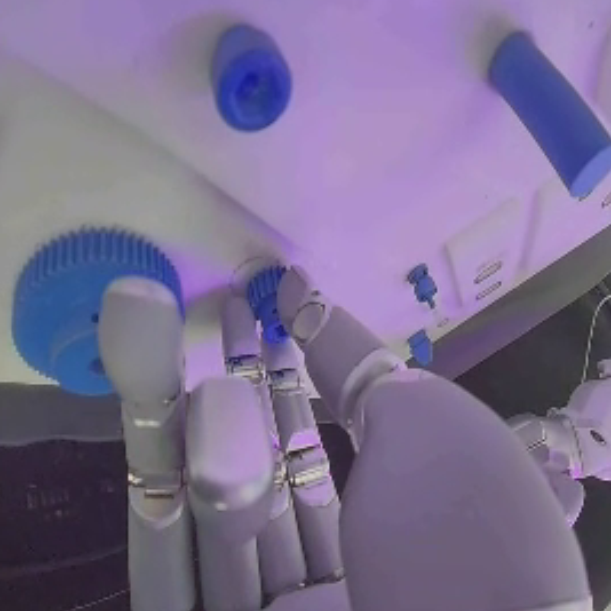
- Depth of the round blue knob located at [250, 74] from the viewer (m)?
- The round blue knob located at [250, 74] sits about 0.047 meters away.
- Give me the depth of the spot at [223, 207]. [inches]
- Looks like 3.9 inches.
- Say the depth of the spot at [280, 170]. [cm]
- Approximately 8.3 centimeters.
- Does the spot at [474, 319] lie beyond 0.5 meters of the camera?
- No.
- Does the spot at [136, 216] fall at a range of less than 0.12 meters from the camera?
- Yes.
